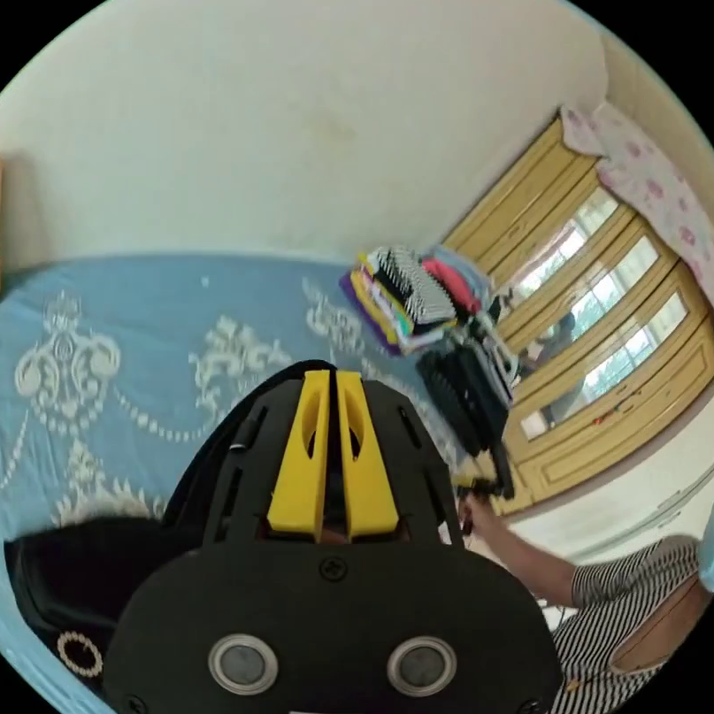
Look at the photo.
The distance between the lens and the spot at pixel column 198, row 253 is 0.649 metres.
Comparing the spot at pixel column 210, row 364 with the spot at pixel column 543, row 487, the object at greater depth is the spot at pixel column 543, row 487.
Measured from the camera, the spot at pixel column 224, row 304 is 0.606 metres away.
In camera coordinates, the spot at pixel column 503, row 306 has a depth of 1.495 metres.
As far as I can tell, the spot at pixel column 423, row 168 is 0.944 metres from the camera.
The estimated depth of the spot at pixel column 400, row 193 from the camera is 1.019 metres.
